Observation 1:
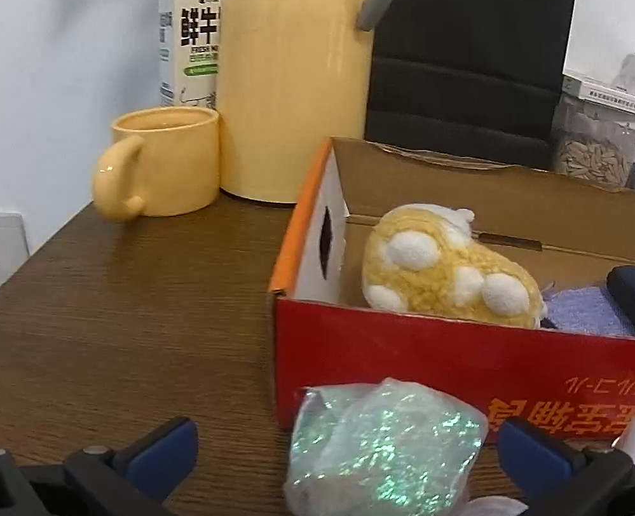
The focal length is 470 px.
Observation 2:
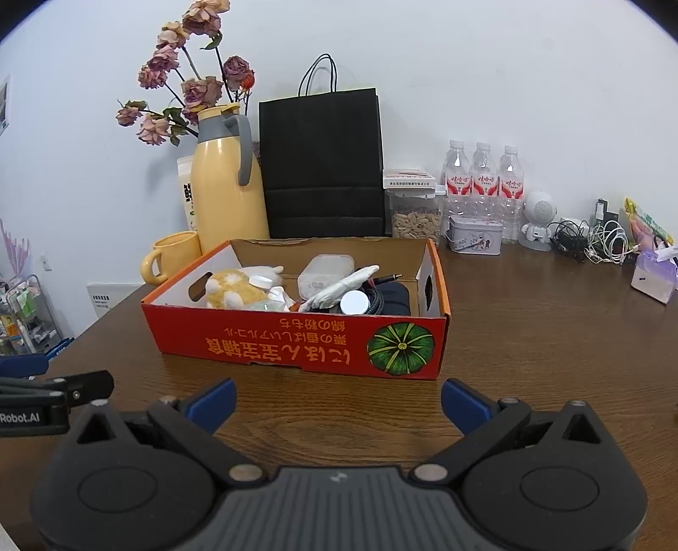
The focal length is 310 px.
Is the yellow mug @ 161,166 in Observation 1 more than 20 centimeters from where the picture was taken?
yes
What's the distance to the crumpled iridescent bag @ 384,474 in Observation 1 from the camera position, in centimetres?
12.6 centimeters
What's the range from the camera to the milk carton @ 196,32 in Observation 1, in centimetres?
42.9 centimeters
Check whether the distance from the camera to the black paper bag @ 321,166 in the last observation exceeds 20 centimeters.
yes
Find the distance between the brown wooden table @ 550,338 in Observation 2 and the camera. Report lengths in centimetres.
32.1 centimeters
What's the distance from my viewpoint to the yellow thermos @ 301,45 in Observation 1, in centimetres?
35.3 centimeters
